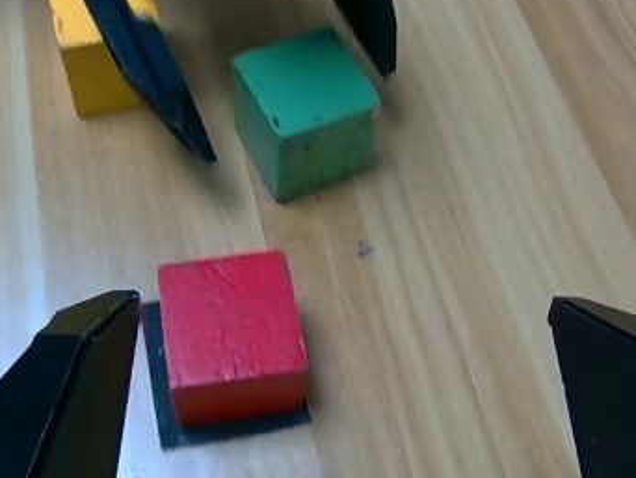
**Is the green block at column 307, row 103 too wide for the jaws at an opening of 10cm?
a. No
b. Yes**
a.

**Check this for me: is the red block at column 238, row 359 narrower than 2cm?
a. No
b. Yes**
a.

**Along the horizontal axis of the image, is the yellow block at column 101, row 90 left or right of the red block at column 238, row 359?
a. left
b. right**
a.

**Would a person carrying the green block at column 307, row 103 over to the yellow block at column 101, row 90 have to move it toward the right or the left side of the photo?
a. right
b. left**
b.

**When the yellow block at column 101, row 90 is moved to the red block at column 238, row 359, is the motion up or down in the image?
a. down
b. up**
a.

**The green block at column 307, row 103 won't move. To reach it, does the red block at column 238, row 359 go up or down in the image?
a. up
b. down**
a.

